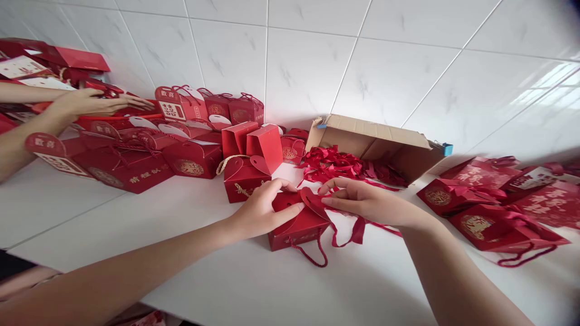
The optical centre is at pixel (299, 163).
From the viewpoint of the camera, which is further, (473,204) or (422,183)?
(422,183)

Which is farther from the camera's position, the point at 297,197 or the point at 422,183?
the point at 422,183

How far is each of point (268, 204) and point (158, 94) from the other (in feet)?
1.850

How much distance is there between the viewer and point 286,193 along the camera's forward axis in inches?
10.39

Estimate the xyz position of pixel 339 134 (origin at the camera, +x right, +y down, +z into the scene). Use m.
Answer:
(0.153, -0.149, 0.551)

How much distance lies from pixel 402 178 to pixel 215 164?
55.5cm

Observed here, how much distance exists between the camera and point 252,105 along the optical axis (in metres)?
0.477

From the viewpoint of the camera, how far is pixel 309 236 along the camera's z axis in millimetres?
233

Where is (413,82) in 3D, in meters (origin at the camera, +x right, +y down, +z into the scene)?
(0.323, -0.304, 0.404)

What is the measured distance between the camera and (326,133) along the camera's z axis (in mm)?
561

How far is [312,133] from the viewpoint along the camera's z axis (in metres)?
0.441

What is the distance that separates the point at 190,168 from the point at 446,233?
47.0cm

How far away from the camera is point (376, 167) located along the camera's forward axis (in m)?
0.521

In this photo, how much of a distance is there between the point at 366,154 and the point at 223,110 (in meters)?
0.583

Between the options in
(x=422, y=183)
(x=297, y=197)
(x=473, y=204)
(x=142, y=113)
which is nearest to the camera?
(x=297, y=197)

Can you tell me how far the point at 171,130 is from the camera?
385mm

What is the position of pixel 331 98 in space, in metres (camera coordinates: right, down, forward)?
(0.108, -0.289, 0.485)

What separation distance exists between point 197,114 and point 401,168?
29.66 inches

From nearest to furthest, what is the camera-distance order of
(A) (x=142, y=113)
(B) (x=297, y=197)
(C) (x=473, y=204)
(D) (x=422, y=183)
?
(B) (x=297, y=197) < (C) (x=473, y=204) < (D) (x=422, y=183) < (A) (x=142, y=113)

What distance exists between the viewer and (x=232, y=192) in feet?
0.958

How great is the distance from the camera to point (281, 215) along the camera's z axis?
7.47 inches

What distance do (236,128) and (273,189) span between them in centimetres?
23.6
